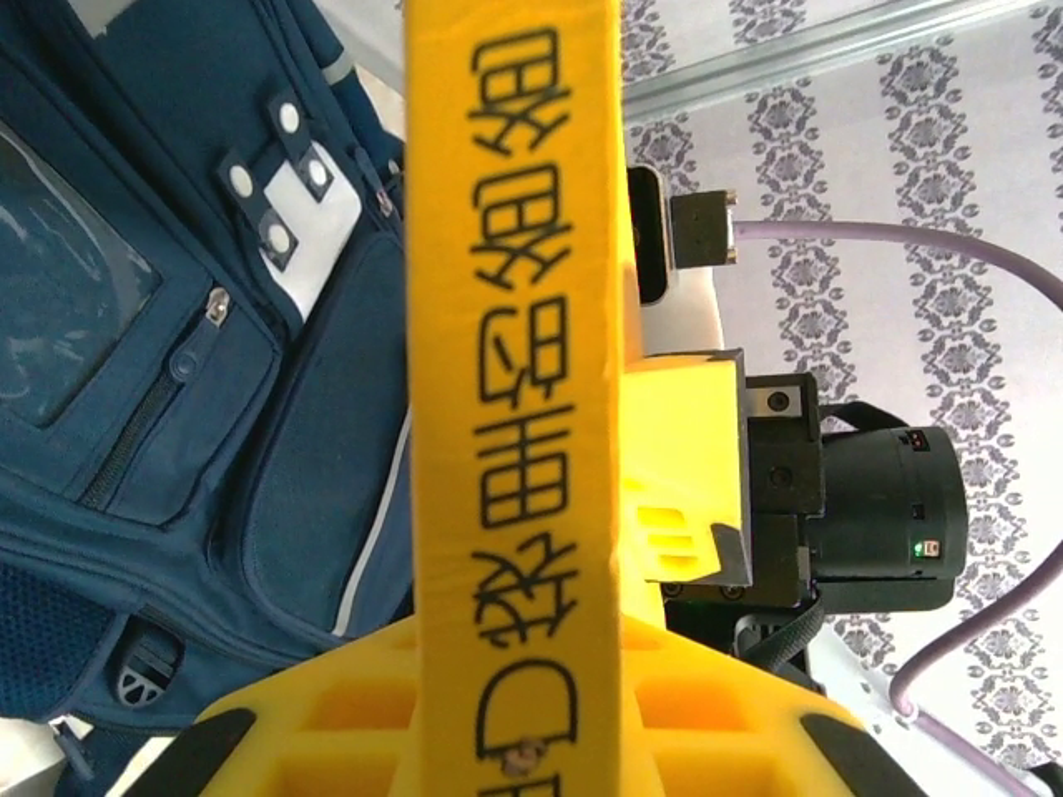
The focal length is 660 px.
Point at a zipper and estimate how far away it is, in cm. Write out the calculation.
Position in the image: (190, 356)
Endpoints: (92, 508), (228, 294)
Span in the image = √((228 - 92)² + (508 - 294)²) = 254 px
Physical span ≈ 10.5 cm
Distance = focal length × physical span / span in the image = 660 × 10.5 / 254 = 27.3 cm
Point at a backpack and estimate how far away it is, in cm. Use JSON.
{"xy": [205, 415], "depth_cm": 28.0}
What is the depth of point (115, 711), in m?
0.270
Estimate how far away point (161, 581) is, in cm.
26.9
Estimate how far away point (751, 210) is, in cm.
74.0
